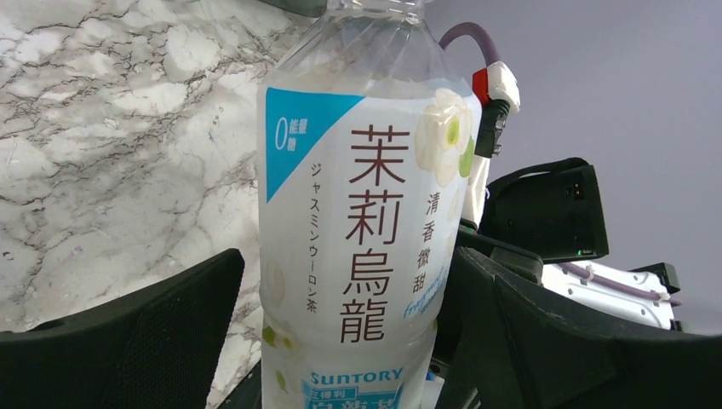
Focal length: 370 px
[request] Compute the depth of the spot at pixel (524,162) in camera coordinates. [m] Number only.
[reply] 0.692
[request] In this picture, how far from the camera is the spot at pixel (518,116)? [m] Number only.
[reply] 0.670
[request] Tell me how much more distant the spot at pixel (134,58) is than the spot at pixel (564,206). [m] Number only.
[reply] 0.085
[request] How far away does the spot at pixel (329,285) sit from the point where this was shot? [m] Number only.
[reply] 0.098
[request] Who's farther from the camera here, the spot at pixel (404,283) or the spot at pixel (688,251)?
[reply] spot at pixel (688,251)
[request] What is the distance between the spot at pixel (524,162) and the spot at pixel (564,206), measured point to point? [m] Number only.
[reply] 0.512
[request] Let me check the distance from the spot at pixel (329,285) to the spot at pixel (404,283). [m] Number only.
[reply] 0.021
